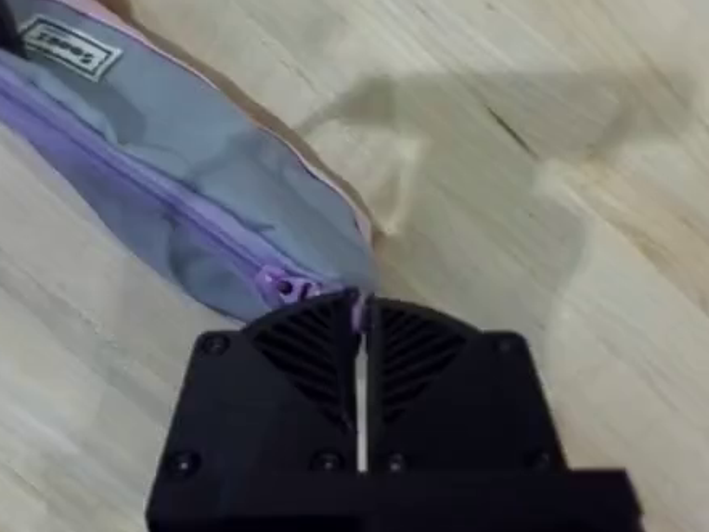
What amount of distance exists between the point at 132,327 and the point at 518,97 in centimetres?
23.8

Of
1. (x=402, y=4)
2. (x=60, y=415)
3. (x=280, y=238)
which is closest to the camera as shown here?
(x=280, y=238)

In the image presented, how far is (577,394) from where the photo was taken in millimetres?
321

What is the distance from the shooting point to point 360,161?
0.297 m

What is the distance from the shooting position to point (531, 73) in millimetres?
282

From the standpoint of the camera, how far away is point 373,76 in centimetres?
28.7

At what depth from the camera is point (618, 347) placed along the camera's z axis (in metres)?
0.313

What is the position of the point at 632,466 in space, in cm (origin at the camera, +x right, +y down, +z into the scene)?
(15.5, 11.2, 32.9)

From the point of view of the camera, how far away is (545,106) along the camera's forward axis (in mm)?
285

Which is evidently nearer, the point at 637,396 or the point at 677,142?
the point at 677,142

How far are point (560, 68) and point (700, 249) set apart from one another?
4.61 inches

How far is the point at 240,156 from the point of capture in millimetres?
228

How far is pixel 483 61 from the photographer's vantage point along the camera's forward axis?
0.925 feet

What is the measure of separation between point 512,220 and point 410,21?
0.110 meters

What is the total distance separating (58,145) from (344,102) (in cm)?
13.3

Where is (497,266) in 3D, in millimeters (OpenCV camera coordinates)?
(74, 0, 306)

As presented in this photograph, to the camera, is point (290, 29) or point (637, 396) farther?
point (637, 396)

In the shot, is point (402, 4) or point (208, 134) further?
point (402, 4)

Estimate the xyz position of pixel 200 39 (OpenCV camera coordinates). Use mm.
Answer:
(-76, -112, 288)

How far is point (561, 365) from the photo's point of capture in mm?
317

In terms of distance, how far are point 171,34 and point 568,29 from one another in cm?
19.2

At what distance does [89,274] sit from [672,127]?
31.1 cm

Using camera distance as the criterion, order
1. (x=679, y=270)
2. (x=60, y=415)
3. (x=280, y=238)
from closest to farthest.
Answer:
(x=280, y=238) → (x=679, y=270) → (x=60, y=415)
